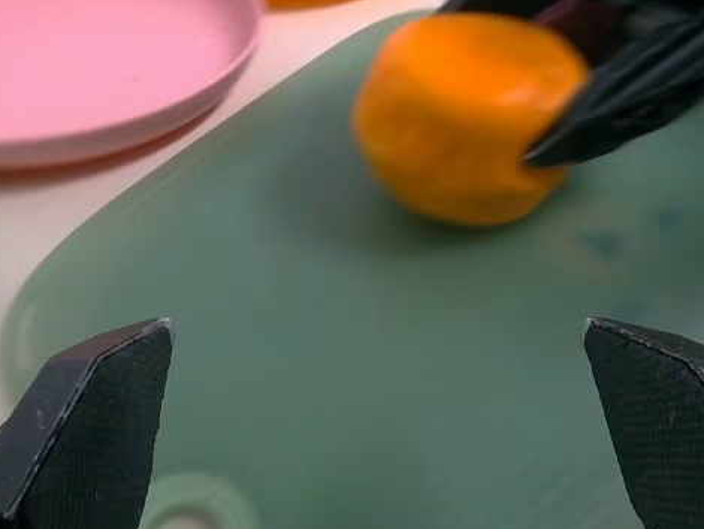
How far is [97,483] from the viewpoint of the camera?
69mm

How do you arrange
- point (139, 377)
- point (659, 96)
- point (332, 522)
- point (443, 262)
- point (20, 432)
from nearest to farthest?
point (20, 432)
point (139, 377)
point (332, 522)
point (659, 96)
point (443, 262)

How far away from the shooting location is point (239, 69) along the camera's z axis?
0.847ft

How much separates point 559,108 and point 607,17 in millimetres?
70

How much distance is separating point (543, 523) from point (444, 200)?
0.304ft

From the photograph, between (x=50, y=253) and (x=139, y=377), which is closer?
(x=139, y=377)

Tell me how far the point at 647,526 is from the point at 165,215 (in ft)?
0.584

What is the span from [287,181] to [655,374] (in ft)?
0.545

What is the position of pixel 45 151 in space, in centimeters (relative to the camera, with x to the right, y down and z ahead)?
(-11.5, -4.2, 21.7)

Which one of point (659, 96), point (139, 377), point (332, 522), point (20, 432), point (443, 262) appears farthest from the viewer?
point (443, 262)

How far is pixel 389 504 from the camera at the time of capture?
0.453ft

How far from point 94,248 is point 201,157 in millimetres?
61

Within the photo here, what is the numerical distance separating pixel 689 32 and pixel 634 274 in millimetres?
74

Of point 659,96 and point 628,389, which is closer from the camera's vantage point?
point 628,389

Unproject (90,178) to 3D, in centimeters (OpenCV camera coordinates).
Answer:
(-10.4, -3.4, 23.0)

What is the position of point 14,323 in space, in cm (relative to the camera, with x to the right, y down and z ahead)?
(-10.4, 1.8, 17.5)

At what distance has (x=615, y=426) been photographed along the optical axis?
9.3cm

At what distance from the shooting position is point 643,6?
201 mm

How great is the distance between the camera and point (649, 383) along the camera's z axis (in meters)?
0.083

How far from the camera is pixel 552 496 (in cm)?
14.1

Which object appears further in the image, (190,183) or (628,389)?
(190,183)

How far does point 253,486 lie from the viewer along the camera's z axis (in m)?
0.140

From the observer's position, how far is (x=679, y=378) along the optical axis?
76 millimetres
